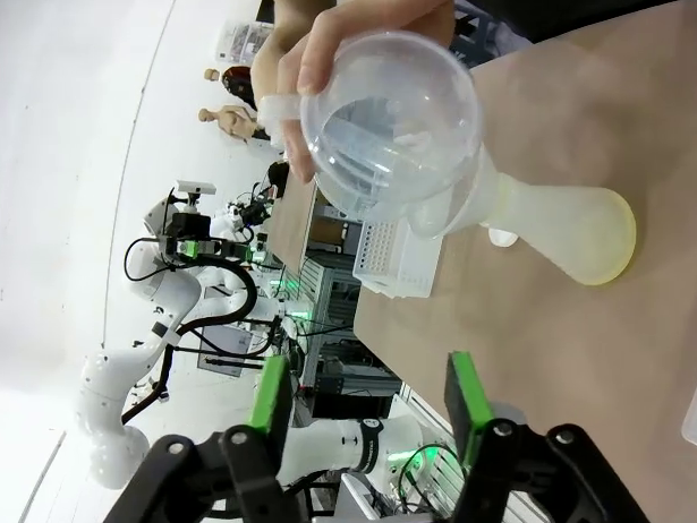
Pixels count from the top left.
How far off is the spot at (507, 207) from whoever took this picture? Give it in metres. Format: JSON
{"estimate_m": 0.31}
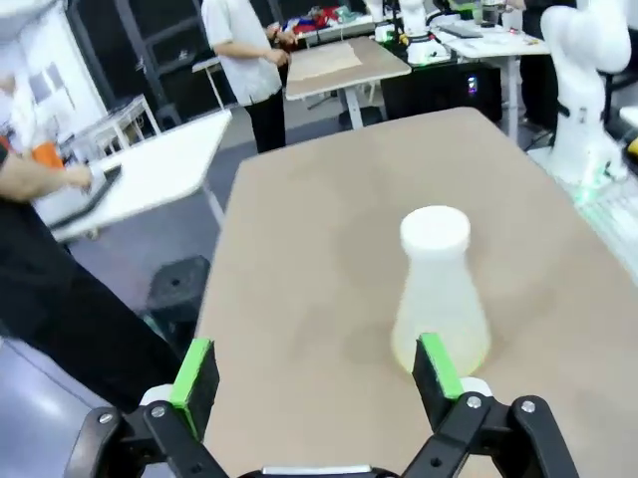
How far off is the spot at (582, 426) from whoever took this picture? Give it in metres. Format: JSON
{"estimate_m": 0.24}
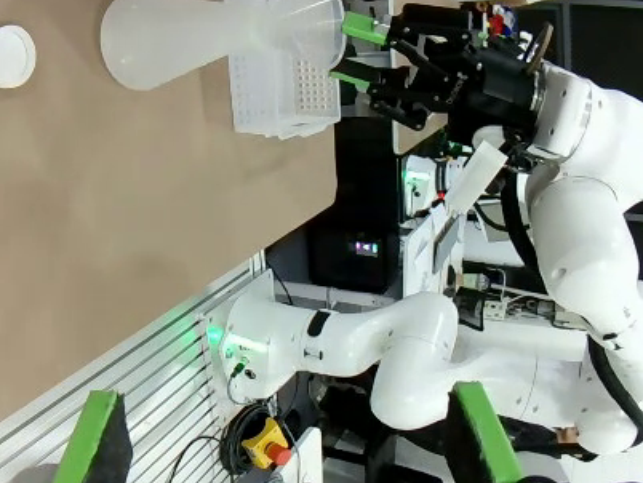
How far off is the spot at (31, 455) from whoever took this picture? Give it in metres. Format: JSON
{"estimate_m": 0.63}
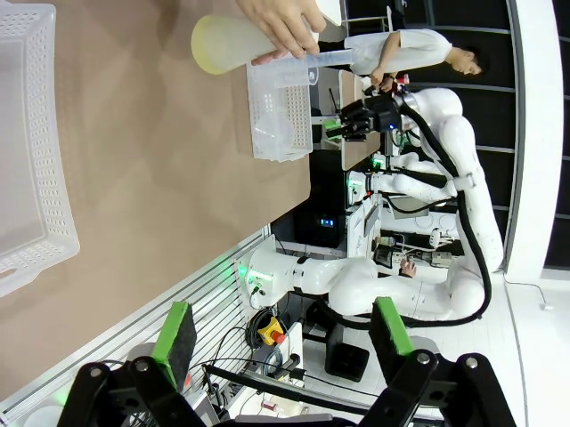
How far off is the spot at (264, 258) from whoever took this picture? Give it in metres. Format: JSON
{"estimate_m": 1.02}
